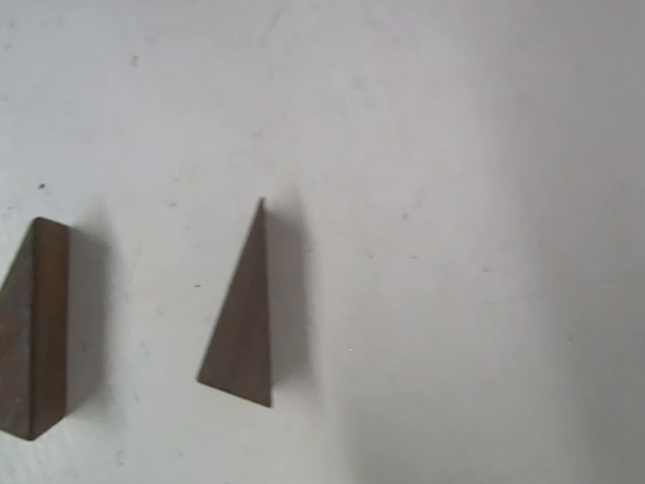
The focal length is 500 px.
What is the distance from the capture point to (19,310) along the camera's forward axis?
0.155 m

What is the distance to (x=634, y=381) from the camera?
0.727ft

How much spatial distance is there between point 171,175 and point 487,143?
130mm

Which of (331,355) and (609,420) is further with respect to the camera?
(609,420)

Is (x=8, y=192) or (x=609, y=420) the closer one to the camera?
(x=8, y=192)

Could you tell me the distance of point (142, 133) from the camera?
193 mm

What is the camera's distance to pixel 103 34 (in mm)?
195

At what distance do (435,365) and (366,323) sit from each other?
34 mm

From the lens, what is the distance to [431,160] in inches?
8.38

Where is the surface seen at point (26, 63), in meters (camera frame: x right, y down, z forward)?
(-0.106, -0.058, 0.189)

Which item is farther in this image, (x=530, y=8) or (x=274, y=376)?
(x=530, y=8)

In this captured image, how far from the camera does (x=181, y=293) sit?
0.190 m

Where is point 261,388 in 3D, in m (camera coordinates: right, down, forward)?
(-0.022, 0.051, 0.181)

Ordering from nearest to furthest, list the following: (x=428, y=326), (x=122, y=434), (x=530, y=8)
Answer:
(x=122, y=434)
(x=428, y=326)
(x=530, y=8)

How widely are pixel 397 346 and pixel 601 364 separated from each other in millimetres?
96

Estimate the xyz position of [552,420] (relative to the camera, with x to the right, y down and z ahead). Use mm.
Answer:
(101, 74, 213)

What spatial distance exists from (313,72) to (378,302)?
89 millimetres

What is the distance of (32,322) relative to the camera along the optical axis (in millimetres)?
157

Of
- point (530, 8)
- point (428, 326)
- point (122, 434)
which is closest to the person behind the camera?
point (122, 434)

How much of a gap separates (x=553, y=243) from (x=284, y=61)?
134 millimetres

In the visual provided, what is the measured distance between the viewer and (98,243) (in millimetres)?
187

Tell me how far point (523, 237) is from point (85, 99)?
181 mm

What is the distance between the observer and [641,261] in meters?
0.227
